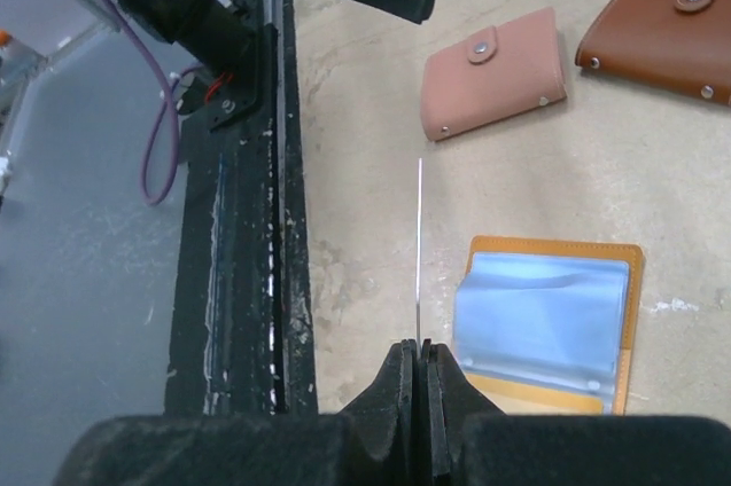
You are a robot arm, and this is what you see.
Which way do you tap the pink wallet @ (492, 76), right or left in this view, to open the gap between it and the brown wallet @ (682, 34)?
left
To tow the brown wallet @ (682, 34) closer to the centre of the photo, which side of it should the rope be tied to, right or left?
left
